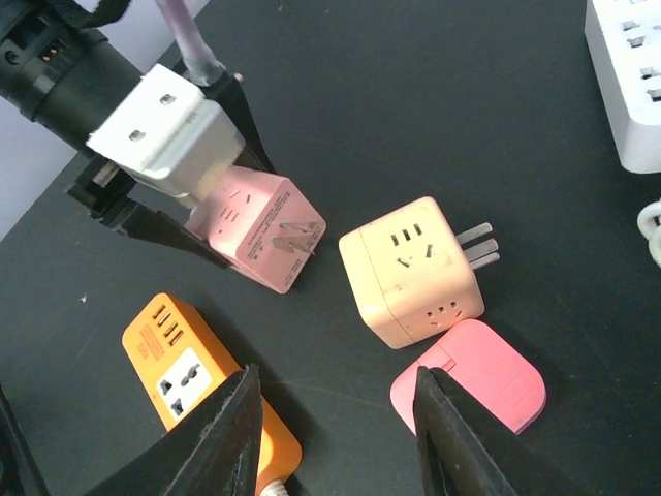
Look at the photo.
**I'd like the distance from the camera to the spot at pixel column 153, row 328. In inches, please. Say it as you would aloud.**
Eleven inches

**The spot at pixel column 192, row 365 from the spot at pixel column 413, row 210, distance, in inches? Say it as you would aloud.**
Seven inches

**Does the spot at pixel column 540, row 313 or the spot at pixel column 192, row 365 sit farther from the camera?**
The spot at pixel column 192, row 365

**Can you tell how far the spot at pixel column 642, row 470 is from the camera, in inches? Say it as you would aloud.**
Seven inches

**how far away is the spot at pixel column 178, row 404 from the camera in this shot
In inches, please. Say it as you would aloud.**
Ten inches

